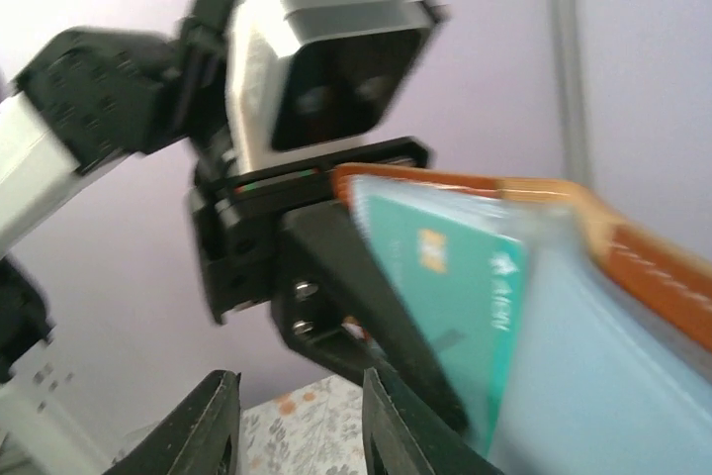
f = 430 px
**Question:** Which horizontal and vertical shift centers the end effector on the teal credit card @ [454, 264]? Use cm. Digits only. Use signs: + is left and up.
**Answer:** -3.7, +2.1

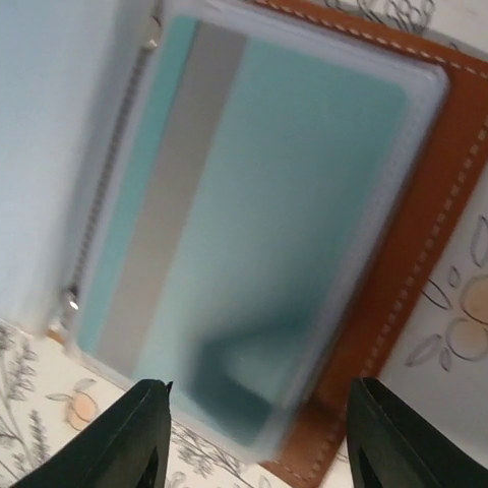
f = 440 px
**Question:** Which horizontal and vertical shift centers the end effector on the teal credit card? Use cm. Digits only. Count left and up as positive.
**Answer:** +0.7, +2.9

